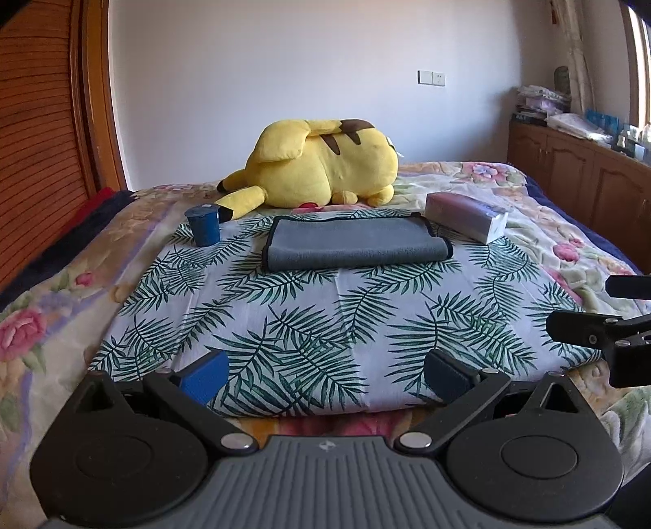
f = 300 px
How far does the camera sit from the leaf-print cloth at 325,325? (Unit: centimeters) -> 35
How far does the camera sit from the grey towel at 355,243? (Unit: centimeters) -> 49
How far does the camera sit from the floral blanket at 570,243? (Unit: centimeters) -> 56
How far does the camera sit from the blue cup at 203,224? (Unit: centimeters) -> 51
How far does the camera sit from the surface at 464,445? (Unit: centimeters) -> 6
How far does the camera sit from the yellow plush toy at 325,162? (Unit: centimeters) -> 71
